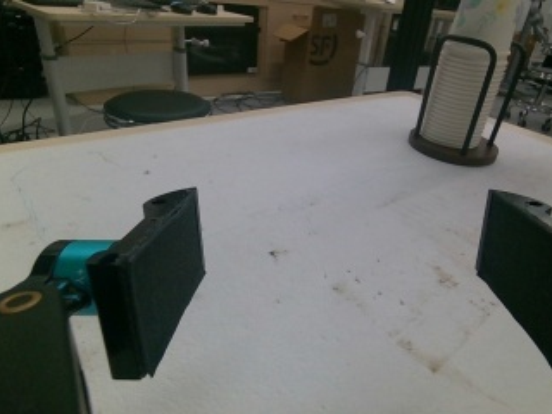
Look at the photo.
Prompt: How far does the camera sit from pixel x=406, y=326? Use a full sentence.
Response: In this image, the depth of pixel x=406, y=326 is roughly 20.5 cm.

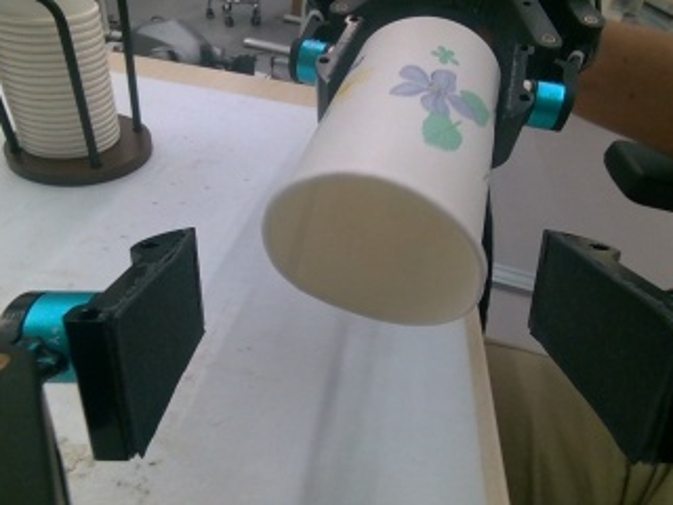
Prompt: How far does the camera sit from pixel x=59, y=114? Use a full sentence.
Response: In this image, the depth of pixel x=59, y=114 is roughly 31.5 cm.

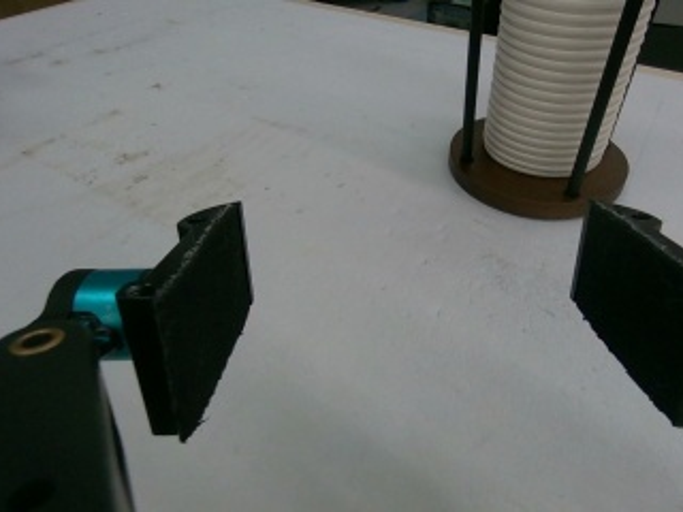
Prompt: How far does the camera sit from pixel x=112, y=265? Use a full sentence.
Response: In this image, the depth of pixel x=112, y=265 is roughly 24.5 cm.

